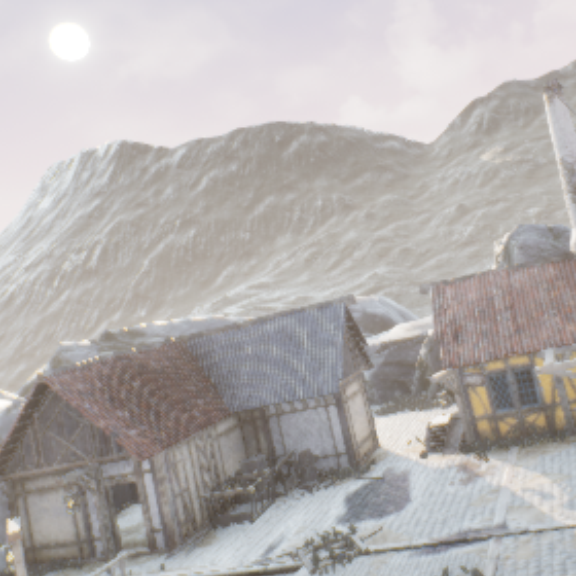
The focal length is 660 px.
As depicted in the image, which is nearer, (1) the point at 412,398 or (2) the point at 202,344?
(2) the point at 202,344

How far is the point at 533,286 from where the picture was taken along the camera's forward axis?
76.1 ft

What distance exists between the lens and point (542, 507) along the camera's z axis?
16580 mm

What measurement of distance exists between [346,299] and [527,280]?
690cm

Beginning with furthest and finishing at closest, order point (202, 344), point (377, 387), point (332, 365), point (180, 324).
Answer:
point (180, 324) → point (377, 387) → point (202, 344) → point (332, 365)

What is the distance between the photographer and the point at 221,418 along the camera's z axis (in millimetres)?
24548

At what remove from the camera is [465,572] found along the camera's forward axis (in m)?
14.4

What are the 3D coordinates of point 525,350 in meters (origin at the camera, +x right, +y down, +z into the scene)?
(8.13, 2.04, 21.80)

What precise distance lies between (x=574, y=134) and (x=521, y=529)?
14242 mm

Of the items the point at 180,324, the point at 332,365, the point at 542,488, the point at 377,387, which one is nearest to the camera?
the point at 542,488

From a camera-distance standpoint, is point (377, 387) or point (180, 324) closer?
point (377, 387)

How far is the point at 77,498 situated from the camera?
20.8 meters

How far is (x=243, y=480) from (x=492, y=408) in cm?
899

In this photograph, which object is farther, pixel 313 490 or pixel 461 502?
pixel 313 490

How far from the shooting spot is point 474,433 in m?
23.0

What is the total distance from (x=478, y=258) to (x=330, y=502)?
6054 cm

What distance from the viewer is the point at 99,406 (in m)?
21.6

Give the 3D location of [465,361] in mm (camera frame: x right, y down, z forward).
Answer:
(6287, 2426, 22641)

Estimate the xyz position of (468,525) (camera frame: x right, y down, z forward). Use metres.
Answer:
(4.60, 5.81, 16.78)

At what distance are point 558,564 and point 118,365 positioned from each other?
52.4 feet

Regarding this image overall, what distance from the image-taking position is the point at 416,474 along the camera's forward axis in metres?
22.1

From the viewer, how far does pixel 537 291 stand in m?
23.0

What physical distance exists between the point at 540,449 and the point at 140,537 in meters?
13.4
